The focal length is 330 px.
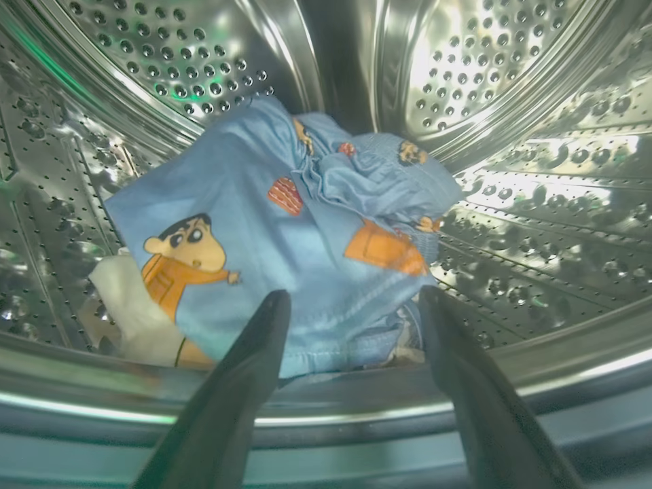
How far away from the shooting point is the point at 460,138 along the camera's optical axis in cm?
31.9

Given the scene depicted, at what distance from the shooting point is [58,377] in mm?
117

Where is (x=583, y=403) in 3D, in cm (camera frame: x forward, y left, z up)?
(9.9, -8.7, -5.4)

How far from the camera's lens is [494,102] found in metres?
0.301

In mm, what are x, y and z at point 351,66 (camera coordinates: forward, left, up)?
(274, -21, 145)

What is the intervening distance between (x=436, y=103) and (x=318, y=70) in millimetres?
112

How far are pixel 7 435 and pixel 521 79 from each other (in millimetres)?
388

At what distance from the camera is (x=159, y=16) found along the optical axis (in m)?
0.285

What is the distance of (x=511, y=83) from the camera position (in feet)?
0.951

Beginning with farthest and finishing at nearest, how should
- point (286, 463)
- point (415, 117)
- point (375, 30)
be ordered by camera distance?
1. point (415, 117)
2. point (375, 30)
3. point (286, 463)

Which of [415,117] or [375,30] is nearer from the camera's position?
[375,30]

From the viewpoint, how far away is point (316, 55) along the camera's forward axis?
27.5cm

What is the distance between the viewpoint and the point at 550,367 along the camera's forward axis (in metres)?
0.112

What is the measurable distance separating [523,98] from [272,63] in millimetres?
225

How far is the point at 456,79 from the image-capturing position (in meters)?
0.295

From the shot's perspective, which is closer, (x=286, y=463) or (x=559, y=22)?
(x=286, y=463)

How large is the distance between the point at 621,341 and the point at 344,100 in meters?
0.264
